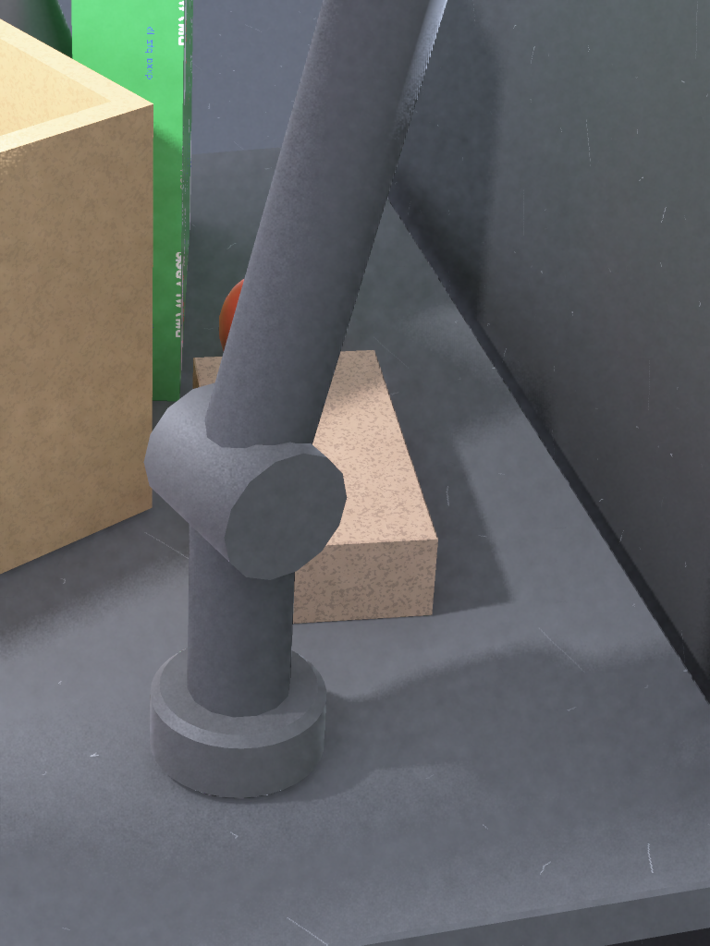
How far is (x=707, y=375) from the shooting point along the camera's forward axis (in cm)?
112.5

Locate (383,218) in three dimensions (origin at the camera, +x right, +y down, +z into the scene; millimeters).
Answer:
(17, -156, 1503)

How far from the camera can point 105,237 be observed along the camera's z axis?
1120 millimetres

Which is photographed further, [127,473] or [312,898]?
[127,473]

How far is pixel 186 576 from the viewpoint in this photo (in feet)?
3.872

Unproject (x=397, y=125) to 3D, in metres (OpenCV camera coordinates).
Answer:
(0.016, -0.131, 0.923)

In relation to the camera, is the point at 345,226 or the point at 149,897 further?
the point at 149,897

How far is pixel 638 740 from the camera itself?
1.093 metres

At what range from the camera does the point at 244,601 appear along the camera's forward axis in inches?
39.57

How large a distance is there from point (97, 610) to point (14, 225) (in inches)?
7.54

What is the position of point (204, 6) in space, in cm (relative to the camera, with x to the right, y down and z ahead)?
(-21.5, -66.9, 350.9)

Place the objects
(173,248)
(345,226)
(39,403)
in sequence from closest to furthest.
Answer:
(345,226) → (39,403) → (173,248)

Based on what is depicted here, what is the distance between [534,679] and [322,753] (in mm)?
116

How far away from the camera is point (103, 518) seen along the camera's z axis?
1.203m

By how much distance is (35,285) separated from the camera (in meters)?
1.103

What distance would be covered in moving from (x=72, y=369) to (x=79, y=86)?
0.430 feet

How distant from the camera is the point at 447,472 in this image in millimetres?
1268

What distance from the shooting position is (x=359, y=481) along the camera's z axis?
1174 millimetres

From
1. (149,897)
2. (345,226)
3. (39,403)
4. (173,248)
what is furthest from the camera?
(173,248)

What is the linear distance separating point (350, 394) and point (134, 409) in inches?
4.70

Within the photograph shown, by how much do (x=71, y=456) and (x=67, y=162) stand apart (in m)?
0.155

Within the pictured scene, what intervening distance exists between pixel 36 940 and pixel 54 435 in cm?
27.4

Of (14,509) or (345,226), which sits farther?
(14,509)
